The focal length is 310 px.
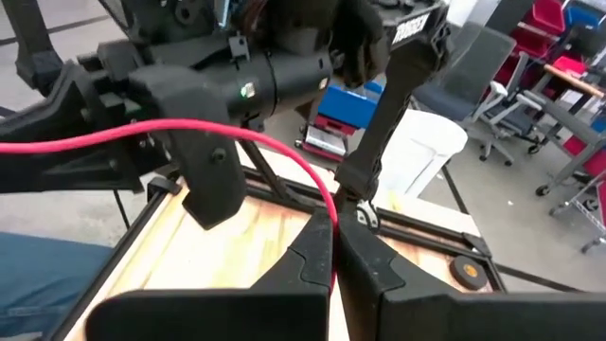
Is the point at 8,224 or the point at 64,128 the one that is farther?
the point at 8,224

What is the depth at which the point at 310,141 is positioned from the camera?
2.25m

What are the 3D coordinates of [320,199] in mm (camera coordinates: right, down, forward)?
(37, 63, 705)

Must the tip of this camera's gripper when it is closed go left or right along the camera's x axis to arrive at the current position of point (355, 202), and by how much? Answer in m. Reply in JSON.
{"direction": "right", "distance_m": 0.100}

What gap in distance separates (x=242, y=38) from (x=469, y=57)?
3.01m

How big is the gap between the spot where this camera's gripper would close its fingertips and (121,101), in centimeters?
10.4

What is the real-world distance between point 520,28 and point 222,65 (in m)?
4.76

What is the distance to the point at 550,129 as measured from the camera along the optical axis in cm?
324.1

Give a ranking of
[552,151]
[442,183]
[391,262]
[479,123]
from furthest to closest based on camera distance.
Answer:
[552,151], [479,123], [442,183], [391,262]

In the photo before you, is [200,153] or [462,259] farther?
[462,259]

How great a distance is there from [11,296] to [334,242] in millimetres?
678

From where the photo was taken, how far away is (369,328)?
0.07 metres

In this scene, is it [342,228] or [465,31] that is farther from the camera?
[465,31]

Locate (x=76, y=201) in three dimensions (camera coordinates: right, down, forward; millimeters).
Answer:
(-1030, 133, 1370)

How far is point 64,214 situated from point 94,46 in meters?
1.83

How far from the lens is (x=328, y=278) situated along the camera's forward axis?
6.2 cm

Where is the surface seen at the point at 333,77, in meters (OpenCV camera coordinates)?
(0.022, -0.070, 0.228)

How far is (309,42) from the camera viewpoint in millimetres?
186

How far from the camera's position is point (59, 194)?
1366mm

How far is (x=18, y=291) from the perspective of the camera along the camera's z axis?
51.3 centimetres

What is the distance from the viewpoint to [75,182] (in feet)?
0.46

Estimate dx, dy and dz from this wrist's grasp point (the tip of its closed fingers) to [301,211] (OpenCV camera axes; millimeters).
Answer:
(-17, 69, 565)

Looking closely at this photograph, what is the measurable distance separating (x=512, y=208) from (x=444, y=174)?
24.68 inches

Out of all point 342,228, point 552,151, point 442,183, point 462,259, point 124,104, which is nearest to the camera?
point 342,228

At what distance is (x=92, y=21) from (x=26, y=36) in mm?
3026

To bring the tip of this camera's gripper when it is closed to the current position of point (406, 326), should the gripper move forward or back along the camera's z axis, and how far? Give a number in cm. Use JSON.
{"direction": "back", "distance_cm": 5.9}

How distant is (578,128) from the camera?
2.84 metres
